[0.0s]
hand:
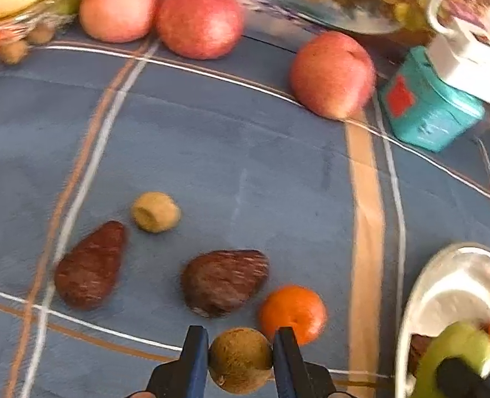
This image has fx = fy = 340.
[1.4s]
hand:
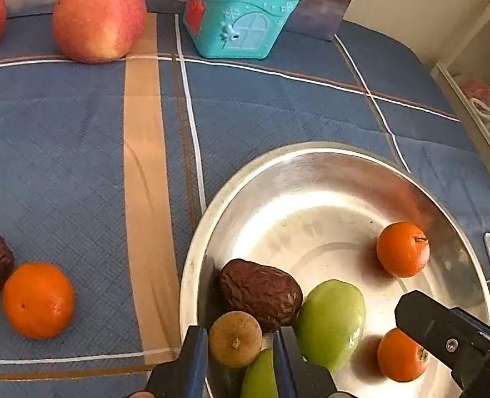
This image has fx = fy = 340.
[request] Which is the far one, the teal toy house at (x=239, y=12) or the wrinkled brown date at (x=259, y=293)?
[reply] the teal toy house
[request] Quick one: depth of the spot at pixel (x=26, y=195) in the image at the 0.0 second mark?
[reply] roughly 0.183 m
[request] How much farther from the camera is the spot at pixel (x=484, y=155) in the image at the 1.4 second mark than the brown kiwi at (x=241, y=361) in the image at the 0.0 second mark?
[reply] 0.315 m
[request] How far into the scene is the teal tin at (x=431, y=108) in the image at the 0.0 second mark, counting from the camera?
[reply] roughly 0.276 m
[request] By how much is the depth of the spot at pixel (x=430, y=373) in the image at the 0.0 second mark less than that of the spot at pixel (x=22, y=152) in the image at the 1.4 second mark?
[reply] 0.064 m
